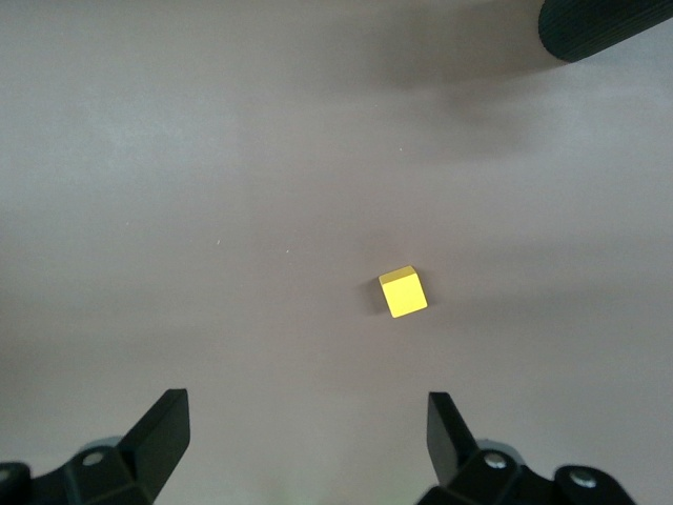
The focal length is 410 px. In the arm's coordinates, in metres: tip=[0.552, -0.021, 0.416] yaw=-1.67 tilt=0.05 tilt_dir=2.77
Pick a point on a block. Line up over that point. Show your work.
Block: at (403, 294)
Spot straight below the gripper: (332, 247)
Error right in the image ≈ 0.093 m
Error up in the image ≈ -0.057 m
Image right, in the arm's axes = (cos(yaw), sin(yaw)) = (cos(-1.67), sin(-1.67)) = (-0.099, -0.995)
Image up, in the arm's axes = (-sin(yaw), cos(yaw)) = (0.995, -0.099)
Move = error right * image right + error up * image up = 0.093 * (-0.099, -0.995) + (-0.057) * (0.995, -0.099) = (-0.066, -0.087) m
Goal = tip + move = (0.552, -0.021) + (-0.066, -0.087) = (0.486, -0.108) m
Length of the move = sqrt((-0.066)^2 + (-0.087)^2) = 0.109 m
Already lined up (within 0.02 m)? 0.109 >= 0.02, so no
